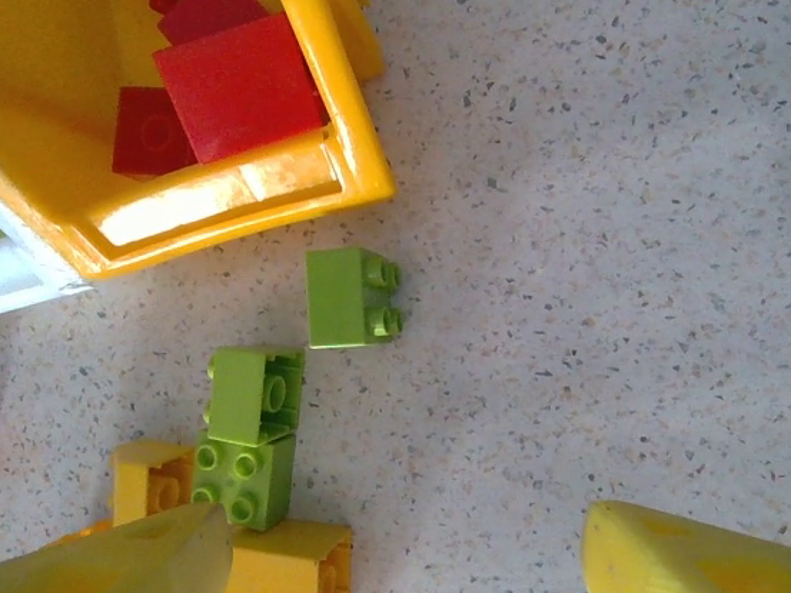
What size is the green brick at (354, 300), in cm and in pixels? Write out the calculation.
Actual size ≈ 3.1 cm
Endpoints: (352, 247), (357, 346)
Size in pixels = √((357 − 352)² + (346 − 247)²) = 99 px
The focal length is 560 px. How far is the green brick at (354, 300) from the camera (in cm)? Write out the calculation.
Distance from the camera = focal length × actual size ÷ size in pixels = 560 × 3.1 ÷ 99 = 17.5 cm
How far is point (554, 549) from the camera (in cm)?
19.0
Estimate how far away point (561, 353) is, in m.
0.190
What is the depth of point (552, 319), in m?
0.190
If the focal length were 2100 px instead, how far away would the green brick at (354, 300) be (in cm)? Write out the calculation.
Distance from the camera = focal length × actual size ÷ size in pixels = 2100 × 3.1 ÷ 99 = 65.8 cm
